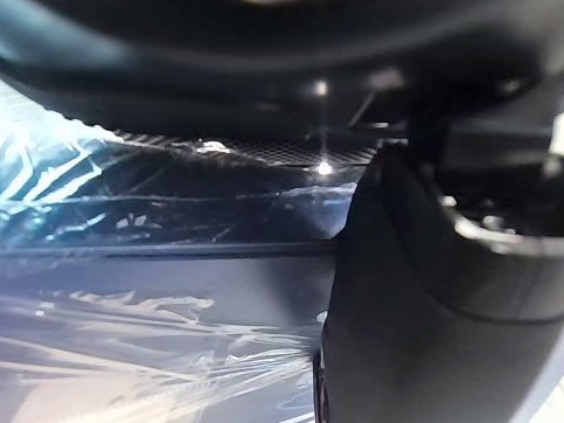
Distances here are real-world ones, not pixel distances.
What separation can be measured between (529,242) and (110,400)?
0.073m

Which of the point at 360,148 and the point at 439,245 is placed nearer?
the point at 439,245

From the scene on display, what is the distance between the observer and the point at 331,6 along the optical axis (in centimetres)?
4.0

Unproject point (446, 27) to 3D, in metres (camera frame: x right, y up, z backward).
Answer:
(0.017, 0.019, -0.039)

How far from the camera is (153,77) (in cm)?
4.6

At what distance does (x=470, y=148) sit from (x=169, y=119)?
0.041 meters

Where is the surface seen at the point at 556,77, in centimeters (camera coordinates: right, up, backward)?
(3.2, 1.5, -4.3)

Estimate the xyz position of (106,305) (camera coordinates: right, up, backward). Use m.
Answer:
(-0.029, -0.015, -0.055)

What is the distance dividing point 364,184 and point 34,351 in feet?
0.194

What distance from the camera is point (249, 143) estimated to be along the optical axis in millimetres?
61

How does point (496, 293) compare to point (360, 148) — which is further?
point (360, 148)

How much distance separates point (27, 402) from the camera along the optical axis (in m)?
0.057

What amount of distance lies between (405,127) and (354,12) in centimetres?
1.8

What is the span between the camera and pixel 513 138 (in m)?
0.042

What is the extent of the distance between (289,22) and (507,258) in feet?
0.113

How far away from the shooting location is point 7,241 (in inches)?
1.84

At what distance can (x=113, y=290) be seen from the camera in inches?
2.12

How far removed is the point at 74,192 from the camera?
5.1 cm

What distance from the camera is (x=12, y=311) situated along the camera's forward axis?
5.0 centimetres

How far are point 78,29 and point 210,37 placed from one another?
1.6 cm
